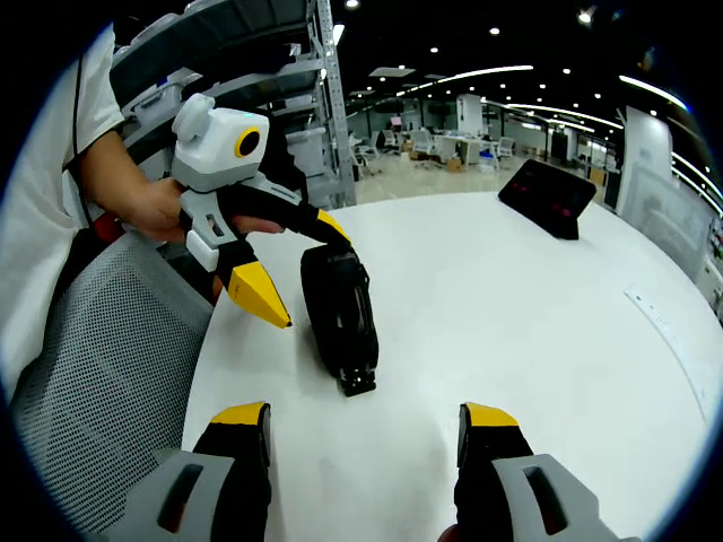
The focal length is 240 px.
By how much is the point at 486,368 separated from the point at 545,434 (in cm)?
7.8

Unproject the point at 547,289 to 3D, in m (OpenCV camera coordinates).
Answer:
(0.215, 0.004, 0.224)

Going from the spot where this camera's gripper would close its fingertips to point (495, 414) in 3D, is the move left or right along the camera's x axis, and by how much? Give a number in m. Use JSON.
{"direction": "right", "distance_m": 0.052}

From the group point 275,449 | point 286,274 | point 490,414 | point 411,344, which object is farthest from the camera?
point 286,274

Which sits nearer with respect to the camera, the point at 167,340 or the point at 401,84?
the point at 167,340

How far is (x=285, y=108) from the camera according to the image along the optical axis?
5.044 ft

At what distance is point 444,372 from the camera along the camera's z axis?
17.4 cm

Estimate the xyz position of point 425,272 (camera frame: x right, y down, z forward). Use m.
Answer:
(0.072, -0.016, 0.283)

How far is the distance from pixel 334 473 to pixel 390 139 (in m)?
5.842

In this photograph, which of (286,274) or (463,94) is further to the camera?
(463,94)

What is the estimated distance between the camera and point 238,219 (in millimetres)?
188

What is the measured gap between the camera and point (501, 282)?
24.4 centimetres

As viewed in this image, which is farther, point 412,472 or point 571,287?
point 571,287

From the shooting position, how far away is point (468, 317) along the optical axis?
213 millimetres

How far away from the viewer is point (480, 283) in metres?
0.248

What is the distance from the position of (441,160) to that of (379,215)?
4330mm

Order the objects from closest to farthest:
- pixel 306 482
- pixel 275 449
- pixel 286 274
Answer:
pixel 306 482
pixel 275 449
pixel 286 274

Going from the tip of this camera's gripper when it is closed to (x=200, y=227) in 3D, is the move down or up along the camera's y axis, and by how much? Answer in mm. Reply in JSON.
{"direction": "up", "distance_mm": 101}

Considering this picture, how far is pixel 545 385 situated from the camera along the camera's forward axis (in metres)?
0.143

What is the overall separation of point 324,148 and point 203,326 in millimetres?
1277

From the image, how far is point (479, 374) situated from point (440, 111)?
646.2 cm

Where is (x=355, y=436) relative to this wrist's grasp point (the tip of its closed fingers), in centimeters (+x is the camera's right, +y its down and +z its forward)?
(-1.1, 4.1, 1.6)

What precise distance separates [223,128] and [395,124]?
19.706 ft

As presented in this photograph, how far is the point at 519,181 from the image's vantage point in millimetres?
447

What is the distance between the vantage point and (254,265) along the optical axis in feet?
0.465

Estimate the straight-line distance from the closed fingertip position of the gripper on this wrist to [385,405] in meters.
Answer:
0.043

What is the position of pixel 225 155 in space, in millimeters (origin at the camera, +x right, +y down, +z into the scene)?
(-101, -95, 132)
